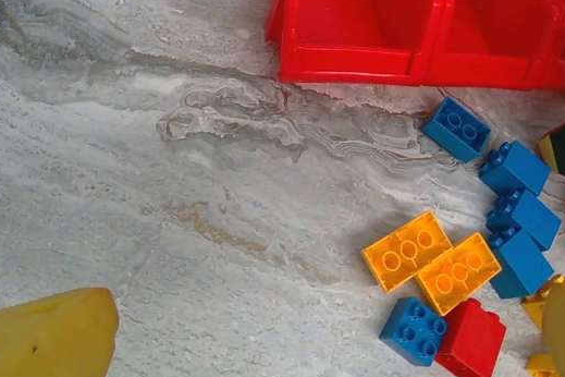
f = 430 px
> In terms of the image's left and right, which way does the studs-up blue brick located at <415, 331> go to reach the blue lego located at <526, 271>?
right
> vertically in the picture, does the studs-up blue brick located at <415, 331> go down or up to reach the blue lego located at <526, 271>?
up
